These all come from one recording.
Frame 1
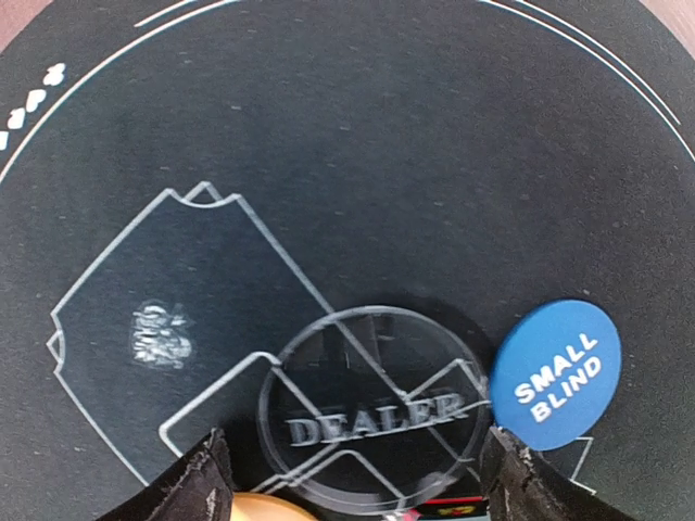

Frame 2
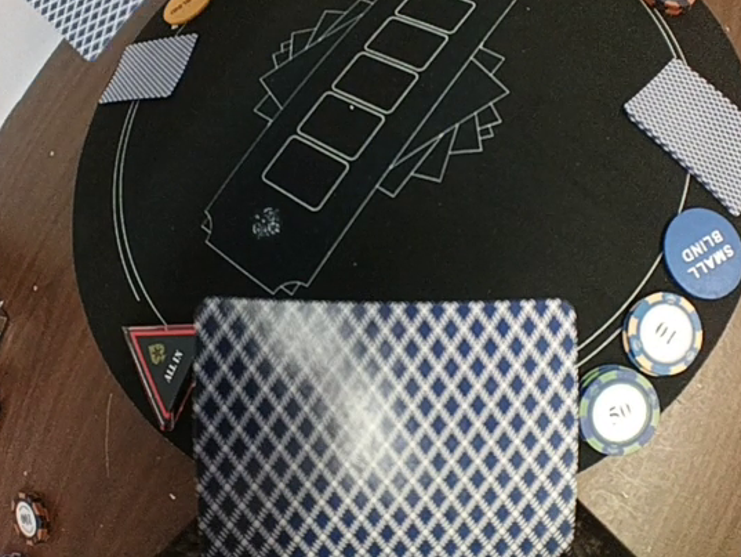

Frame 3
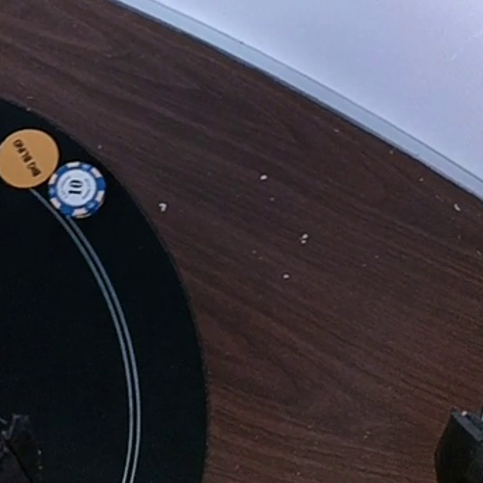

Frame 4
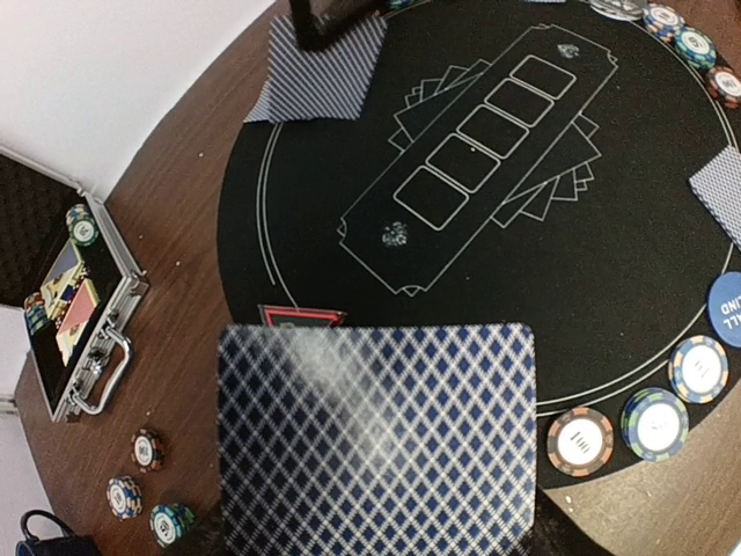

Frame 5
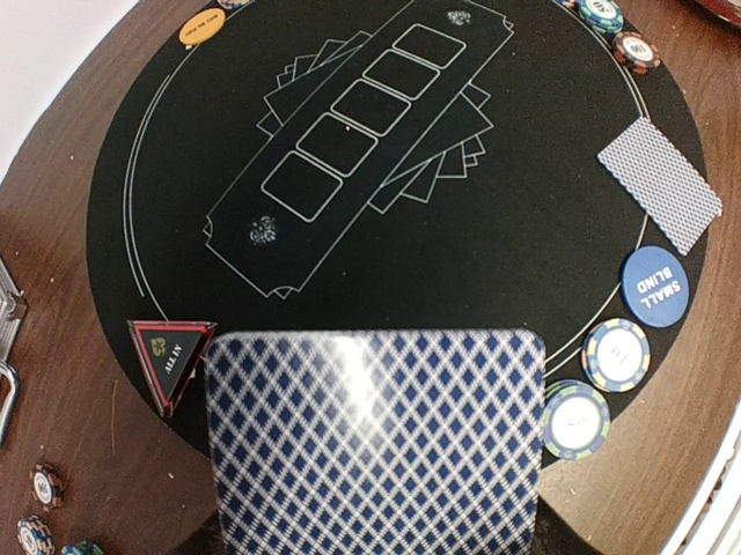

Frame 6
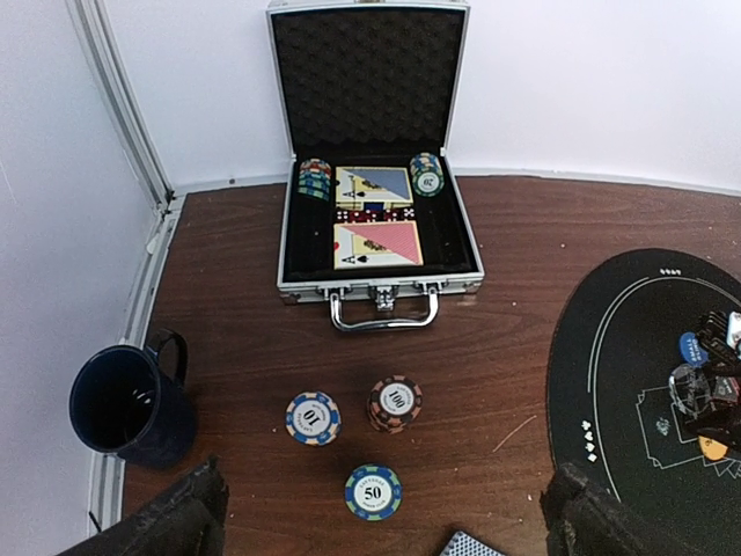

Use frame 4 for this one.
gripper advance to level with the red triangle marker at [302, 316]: 17cm
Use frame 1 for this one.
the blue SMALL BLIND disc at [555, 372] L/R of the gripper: right
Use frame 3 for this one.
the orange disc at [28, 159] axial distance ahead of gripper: 25cm
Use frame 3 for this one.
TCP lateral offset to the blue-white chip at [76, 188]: left by 11cm
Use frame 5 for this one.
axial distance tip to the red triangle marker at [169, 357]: 11cm
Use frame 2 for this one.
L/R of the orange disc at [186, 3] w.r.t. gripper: left
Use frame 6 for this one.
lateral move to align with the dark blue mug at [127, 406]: left by 24cm
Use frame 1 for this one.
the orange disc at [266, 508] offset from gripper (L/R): left by 3cm
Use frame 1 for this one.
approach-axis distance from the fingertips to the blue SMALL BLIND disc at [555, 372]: 1cm
